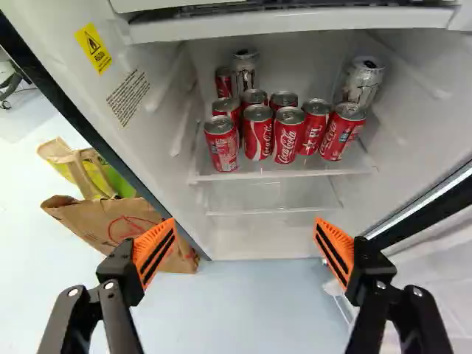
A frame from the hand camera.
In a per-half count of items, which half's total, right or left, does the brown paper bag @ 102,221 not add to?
right
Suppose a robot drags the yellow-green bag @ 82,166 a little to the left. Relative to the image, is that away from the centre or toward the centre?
away from the centre
